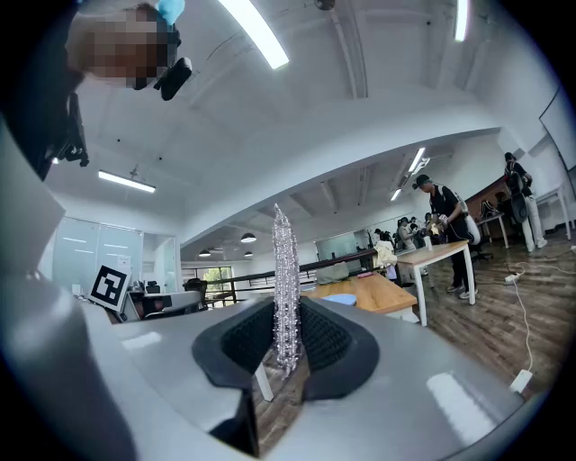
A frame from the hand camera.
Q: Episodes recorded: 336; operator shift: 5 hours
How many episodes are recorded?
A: 336 episodes
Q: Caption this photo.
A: Gripper holding a sparkly tower-shaped object
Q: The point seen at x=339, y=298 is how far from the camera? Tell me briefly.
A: I'd estimate 72cm.
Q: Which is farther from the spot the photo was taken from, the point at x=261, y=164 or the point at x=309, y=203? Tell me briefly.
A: Farther: the point at x=309, y=203
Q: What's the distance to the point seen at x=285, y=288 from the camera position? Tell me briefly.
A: I'd say 10cm.
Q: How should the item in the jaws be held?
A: Grip it gently but steadily near its lower part, since it looks slender and delicate.
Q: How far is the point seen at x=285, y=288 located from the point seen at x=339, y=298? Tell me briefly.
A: It comes to 78cm.
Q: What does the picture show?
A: A gripper holds up a shiny, clear, tower-like object in a large room with wooden tables and several people in the background.
